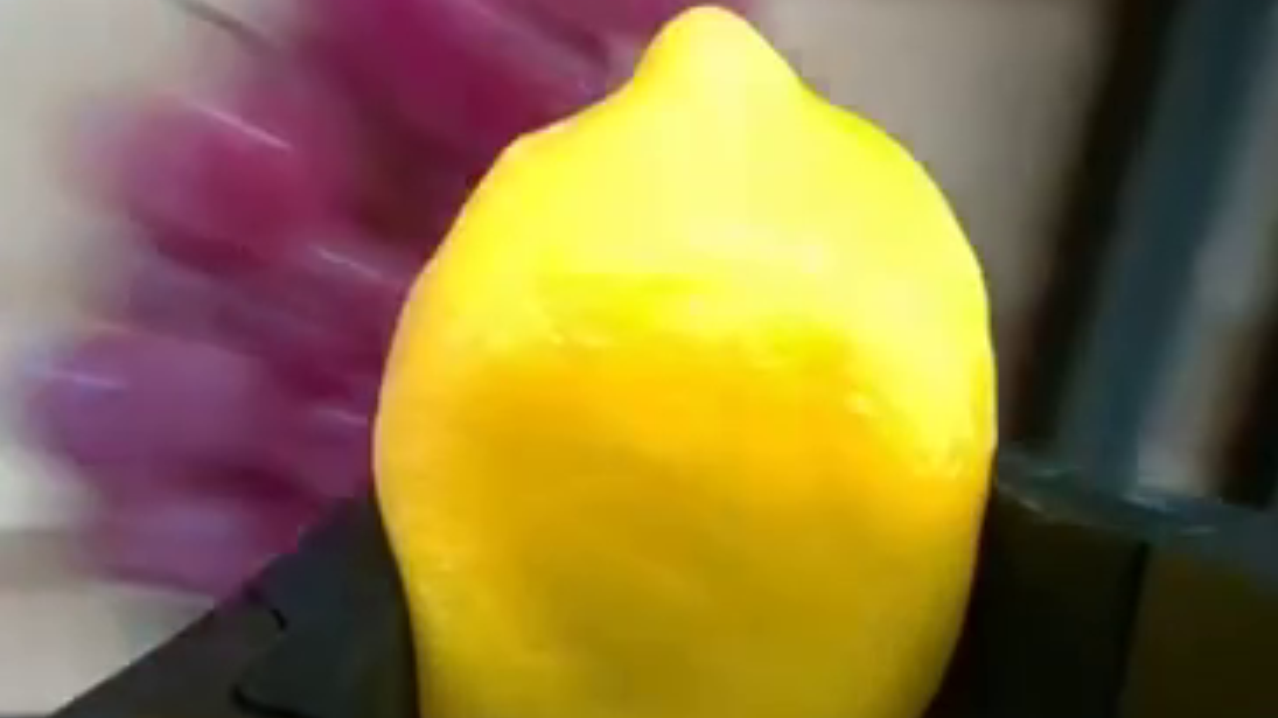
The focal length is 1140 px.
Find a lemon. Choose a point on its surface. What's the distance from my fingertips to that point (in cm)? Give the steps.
Where the fingertips would meet: pixel (652, 483), depth ≈ 10.9 cm
Lemon: pixel (688, 415), depth ≈ 7.4 cm
Ahead = object depth − fingertip depth = 7.4 − 10.9 = -3.5 cm
Right of the fingertips ≈ -0.1 cm
Down from the fingertips ≈ -1.0 cm
Distance = √(ahead² + right² + down²) = √((-3.5)² + (-0.1)² + (-1.0)²) = 3.6 cm
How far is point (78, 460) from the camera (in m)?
0.167
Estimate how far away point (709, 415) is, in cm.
7.4
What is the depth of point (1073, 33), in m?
0.187
